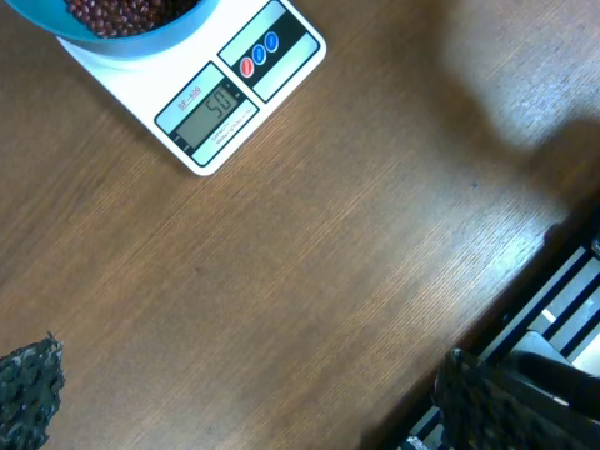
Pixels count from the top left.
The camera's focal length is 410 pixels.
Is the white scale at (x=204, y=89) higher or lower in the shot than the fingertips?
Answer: higher
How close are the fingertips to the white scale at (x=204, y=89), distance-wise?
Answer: approx. 0.273 m
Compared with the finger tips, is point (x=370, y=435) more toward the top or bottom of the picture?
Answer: bottom
